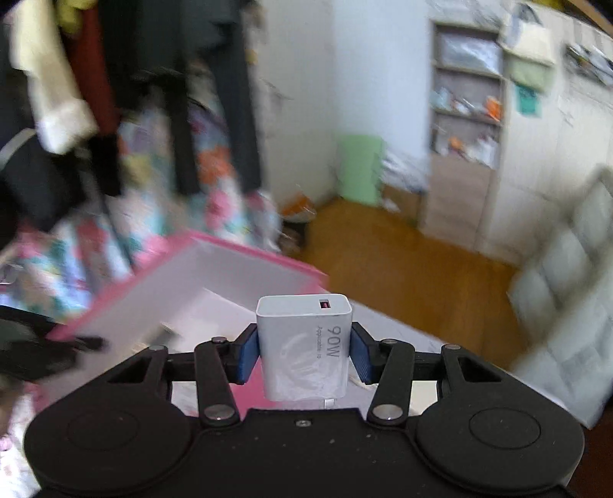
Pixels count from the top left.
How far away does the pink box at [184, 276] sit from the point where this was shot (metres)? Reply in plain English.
The estimated depth of the pink box at [184, 276] from the camera is 0.39 metres.
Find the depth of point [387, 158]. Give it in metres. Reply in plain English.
In camera coordinates, point [387, 158] has a depth of 2.02 metres.
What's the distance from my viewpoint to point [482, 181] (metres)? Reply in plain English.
From where the picture was taken, point [482, 181] is about 1.53 metres away.
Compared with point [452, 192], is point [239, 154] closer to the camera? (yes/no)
yes
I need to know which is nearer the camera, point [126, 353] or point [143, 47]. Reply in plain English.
When point [126, 353] and point [143, 47] are compared by distance to the camera, the closer is point [126, 353].
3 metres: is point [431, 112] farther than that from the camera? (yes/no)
no
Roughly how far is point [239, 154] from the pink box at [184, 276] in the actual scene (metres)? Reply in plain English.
The estimated distance from the pink box at [184, 276] to point [239, 154] is 0.62 metres.
